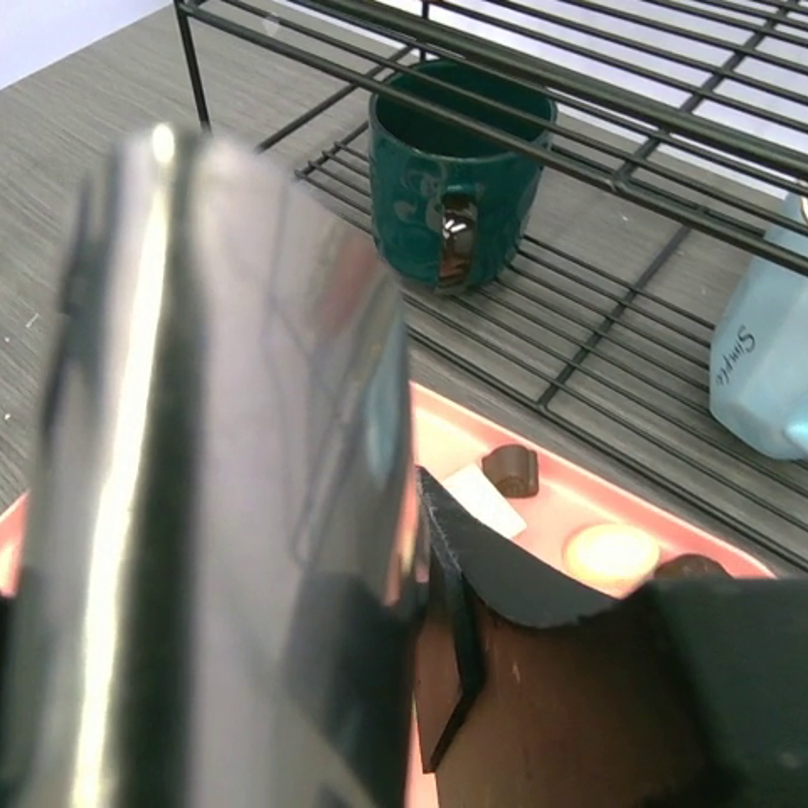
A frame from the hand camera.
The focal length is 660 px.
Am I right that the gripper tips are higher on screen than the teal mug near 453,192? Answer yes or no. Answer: No
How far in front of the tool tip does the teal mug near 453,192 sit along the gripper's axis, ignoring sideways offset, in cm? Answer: 18.0
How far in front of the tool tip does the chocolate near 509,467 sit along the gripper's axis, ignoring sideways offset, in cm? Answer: 8.1
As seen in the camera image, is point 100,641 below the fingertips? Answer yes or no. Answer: Yes
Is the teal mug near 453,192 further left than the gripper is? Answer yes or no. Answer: No
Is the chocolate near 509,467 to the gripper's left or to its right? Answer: right
